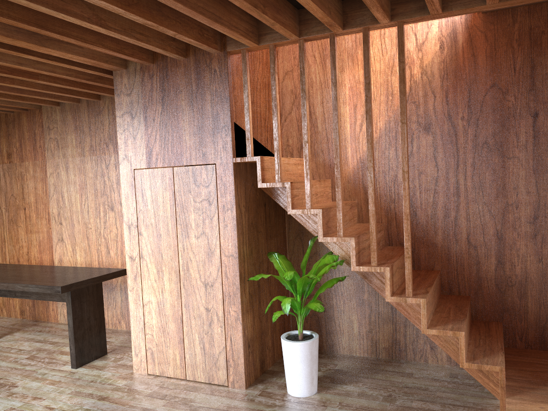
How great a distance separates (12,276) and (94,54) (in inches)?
83.2

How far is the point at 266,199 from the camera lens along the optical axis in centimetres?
363

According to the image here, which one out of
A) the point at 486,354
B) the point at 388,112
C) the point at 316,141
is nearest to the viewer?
the point at 486,354

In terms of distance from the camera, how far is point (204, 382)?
3412 mm

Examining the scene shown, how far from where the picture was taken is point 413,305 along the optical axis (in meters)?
3.11

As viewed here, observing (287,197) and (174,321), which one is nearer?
(287,197)

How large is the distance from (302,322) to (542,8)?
8.53 feet

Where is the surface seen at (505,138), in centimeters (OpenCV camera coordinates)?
(153, -48, 324)

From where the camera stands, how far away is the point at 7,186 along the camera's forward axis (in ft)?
17.4

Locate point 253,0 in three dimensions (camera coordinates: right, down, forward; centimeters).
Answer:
(-14, -104, 237)

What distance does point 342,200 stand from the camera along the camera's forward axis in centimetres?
294

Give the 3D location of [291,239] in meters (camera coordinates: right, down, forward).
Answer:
(0.08, 0.26, 3.95)

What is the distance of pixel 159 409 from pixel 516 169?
2852 millimetres

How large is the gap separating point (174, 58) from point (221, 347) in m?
2.04

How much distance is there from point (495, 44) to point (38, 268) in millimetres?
4257

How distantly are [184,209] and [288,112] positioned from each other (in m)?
1.20

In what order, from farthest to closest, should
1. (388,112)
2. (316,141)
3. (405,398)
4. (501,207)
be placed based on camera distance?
(316,141), (388,112), (501,207), (405,398)

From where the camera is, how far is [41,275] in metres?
4.05

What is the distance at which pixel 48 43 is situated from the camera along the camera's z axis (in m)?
2.88

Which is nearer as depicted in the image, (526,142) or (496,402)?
(496,402)

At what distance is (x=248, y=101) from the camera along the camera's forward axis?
3.13m

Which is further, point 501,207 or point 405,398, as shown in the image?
point 501,207

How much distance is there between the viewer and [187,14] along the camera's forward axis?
7.91 ft
